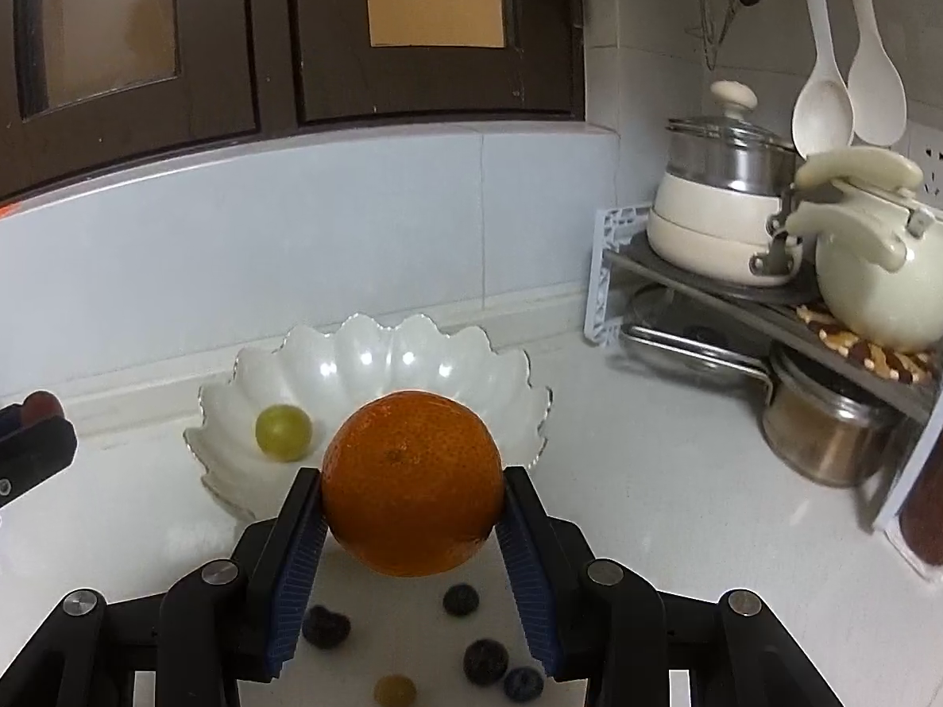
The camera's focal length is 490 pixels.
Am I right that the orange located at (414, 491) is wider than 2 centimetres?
yes

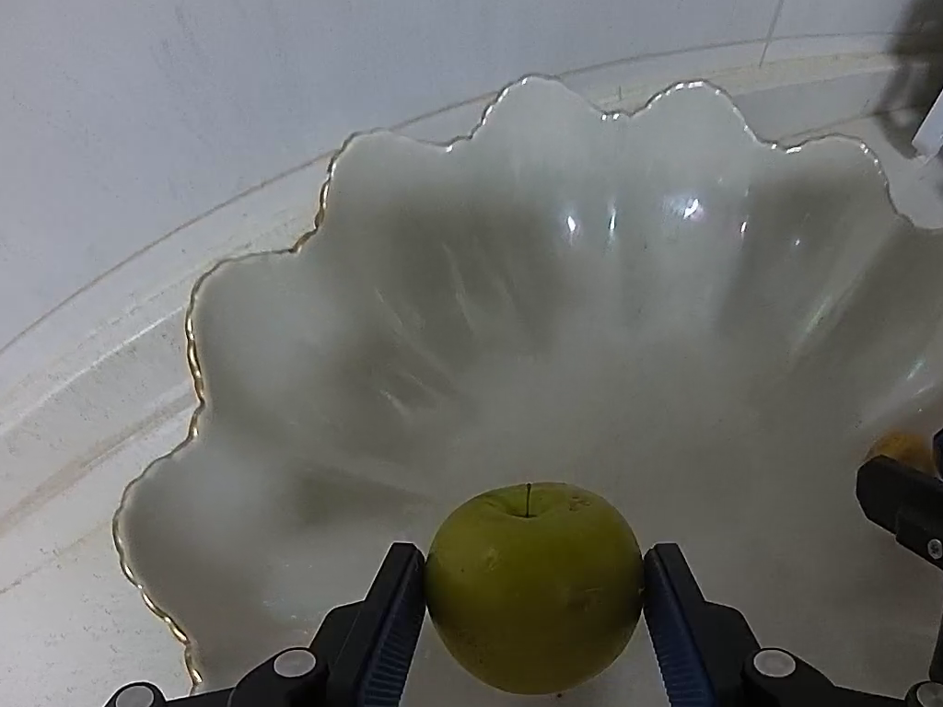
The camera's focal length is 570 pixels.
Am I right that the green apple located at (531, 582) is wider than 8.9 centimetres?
no

